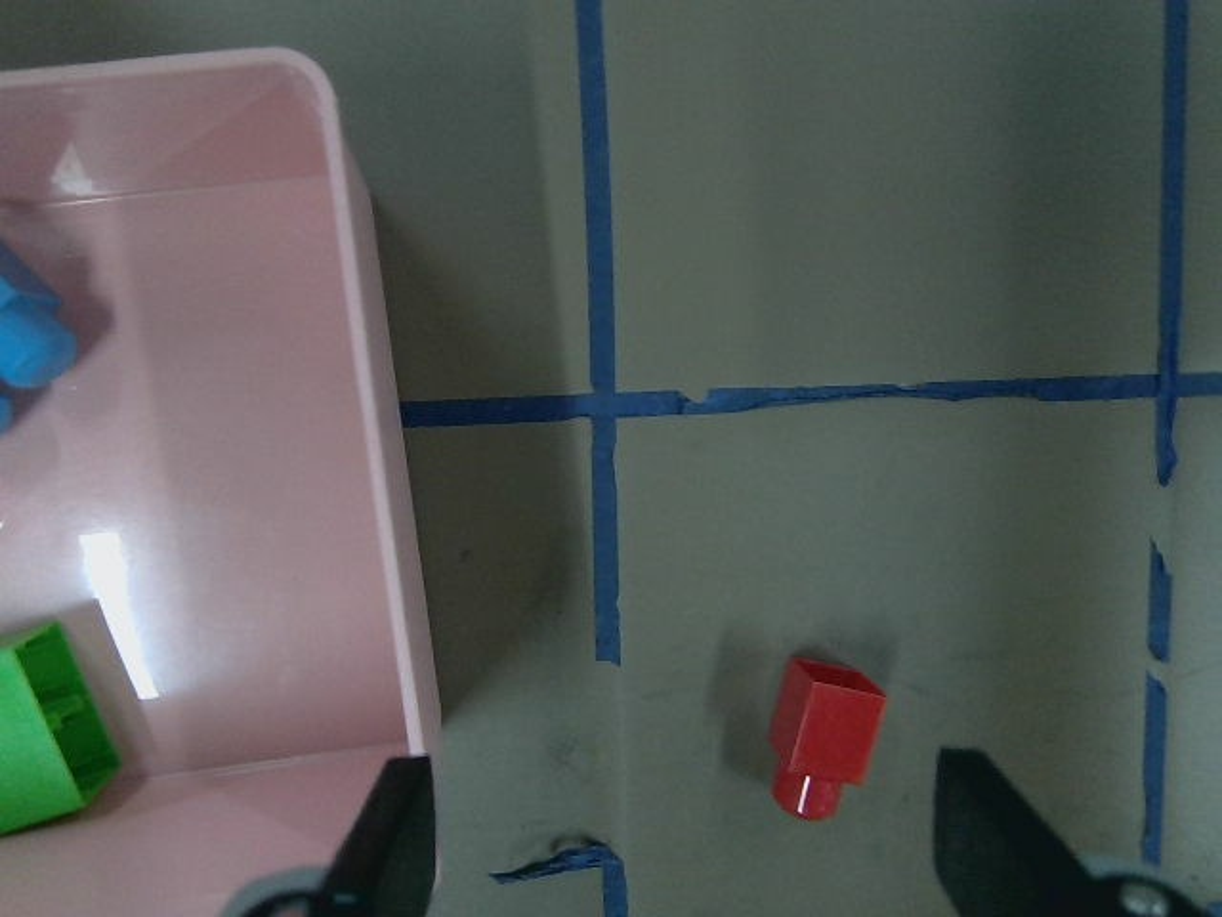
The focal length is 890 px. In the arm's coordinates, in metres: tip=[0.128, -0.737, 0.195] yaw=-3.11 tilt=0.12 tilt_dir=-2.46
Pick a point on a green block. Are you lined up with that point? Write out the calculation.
Green block: at (58, 753)
Spot straight below the gripper: (600, 585)
Error right in the image ~ -0.193 m
Error up in the image ~ -0.045 m
Image right, in the arm's axes = (cos(yaw), sin(yaw)) = (cos(-3.11), sin(-3.11)) = (-1.000, -0.032)
Image up, in the arm's axes = (-sin(yaw), cos(yaw)) = (0.032, -1.000)
Move = error right * image right + error up * image up = -0.193 * (-1.000, -0.032) + (-0.045) * (0.032, -1.000) = (0.192, 0.051) m
New position = tip + move = (0.128, -0.737) + (0.192, 0.051) = (0.320, -0.686) m
Length of the move = sqrt(0.192**2 + 0.051**2) = 0.199 m
Lined up (within 0.02 m)? 0.199 >= 0.02, so no
